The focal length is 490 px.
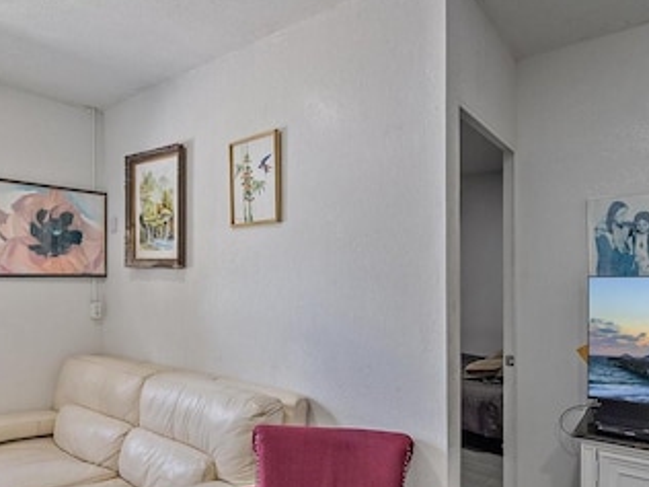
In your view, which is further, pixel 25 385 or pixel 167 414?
pixel 25 385

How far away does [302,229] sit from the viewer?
89.6 inches

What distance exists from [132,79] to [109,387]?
5.99 ft

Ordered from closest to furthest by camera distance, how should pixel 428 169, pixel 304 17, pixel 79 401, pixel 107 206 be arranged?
pixel 428 169
pixel 304 17
pixel 79 401
pixel 107 206

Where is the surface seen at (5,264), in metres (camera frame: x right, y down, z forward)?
(-1.97, 0.15, 2.93)

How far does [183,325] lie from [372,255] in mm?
1335

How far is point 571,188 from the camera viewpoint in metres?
2.60

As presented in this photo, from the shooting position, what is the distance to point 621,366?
79.8 inches

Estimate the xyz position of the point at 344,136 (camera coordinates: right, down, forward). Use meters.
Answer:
(0.08, -0.44, 2.17)

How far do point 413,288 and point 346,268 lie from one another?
33 cm

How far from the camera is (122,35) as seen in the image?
2508mm

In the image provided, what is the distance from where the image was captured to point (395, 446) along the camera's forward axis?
1.62 m

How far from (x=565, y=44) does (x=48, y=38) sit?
2.61 m

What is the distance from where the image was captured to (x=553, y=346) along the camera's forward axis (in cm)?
257

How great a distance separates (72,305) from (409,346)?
2.44m

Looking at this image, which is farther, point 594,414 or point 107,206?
point 107,206

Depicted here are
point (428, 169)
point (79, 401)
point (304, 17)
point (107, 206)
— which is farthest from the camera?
point (107, 206)

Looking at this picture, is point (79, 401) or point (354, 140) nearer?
point (354, 140)

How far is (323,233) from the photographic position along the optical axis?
7.22 ft

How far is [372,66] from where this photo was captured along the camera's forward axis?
2109 millimetres

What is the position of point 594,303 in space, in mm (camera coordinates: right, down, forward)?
(1144, 272, 2122)

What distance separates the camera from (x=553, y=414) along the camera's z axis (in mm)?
2530

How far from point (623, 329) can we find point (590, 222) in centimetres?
65
